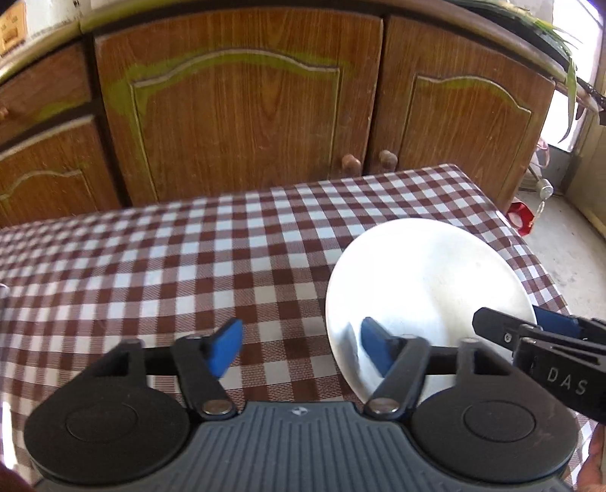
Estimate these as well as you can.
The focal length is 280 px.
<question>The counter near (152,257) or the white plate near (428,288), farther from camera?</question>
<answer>The counter lies farther out.</answer>
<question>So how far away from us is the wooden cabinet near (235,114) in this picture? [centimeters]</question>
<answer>Close to 32.3 centimeters.</answer>
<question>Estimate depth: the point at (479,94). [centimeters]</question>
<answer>Estimated at 31.7 centimeters.</answer>
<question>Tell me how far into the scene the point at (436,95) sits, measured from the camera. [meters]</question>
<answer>Roughly 0.323 meters.</answer>
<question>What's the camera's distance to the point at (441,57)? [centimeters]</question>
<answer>27.8 centimeters.</answer>
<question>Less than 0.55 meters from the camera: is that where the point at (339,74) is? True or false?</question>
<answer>True</answer>
